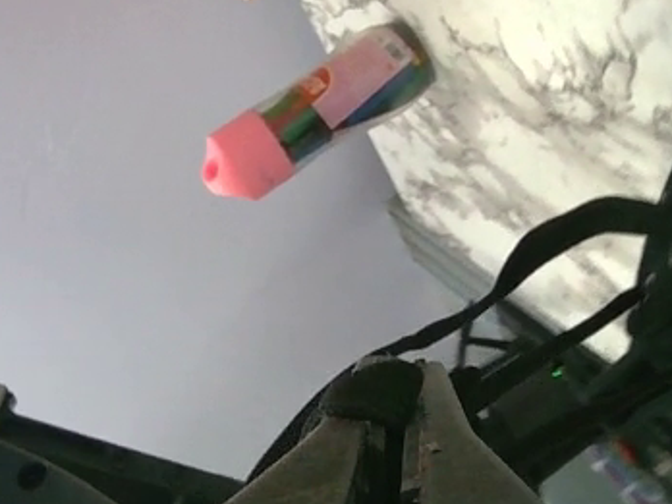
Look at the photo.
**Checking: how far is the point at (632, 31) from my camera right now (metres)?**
Maybe 0.268 m.

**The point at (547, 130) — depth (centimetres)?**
Maybe 37.2 cm.

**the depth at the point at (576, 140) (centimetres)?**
The point at (576, 140) sits about 35.0 cm away.

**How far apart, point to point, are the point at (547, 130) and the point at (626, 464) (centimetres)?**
Looks like 30.9 cm.

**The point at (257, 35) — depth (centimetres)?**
Maybe 68.0 cm.

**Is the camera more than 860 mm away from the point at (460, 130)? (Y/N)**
N

